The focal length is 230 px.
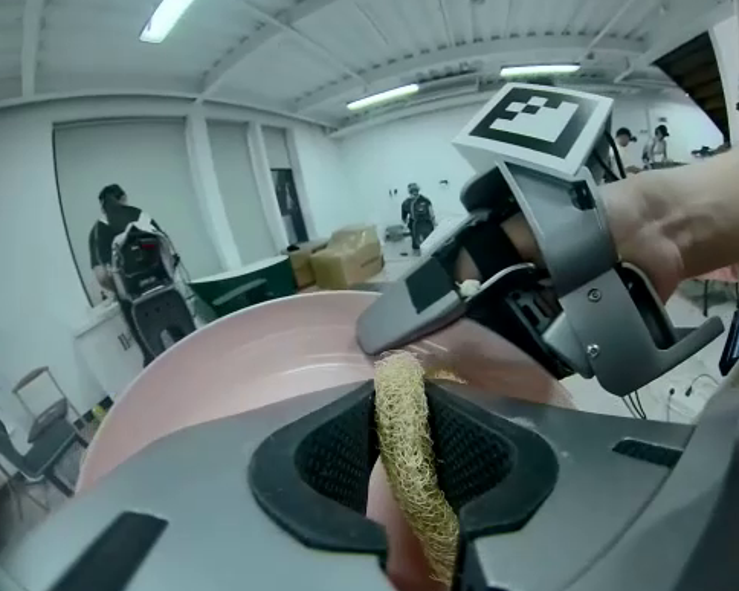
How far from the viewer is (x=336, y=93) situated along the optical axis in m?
2.755

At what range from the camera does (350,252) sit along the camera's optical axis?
2.694 m

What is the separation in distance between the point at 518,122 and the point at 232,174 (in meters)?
3.650

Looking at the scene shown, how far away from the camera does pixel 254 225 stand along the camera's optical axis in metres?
3.133

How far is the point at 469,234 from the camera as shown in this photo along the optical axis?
0.113 metres

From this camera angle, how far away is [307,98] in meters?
2.933

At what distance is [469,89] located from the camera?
2720 mm

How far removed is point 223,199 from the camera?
266.4 centimetres

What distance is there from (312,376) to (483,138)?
7.47 inches

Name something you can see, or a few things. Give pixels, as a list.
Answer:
- pink plate [219, 368]
- straw-coloured loofah scrubber [400, 403]

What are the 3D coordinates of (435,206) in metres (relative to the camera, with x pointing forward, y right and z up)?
(4.410, 1.358, 1.824)

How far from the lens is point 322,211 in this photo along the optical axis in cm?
426.9

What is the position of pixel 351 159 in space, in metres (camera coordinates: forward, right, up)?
(4.561, -0.437, 2.962)

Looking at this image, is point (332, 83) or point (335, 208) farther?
point (335, 208)

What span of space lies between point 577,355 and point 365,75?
4.001 m

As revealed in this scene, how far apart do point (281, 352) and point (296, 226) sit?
4203 millimetres

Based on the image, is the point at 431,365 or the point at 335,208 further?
the point at 335,208
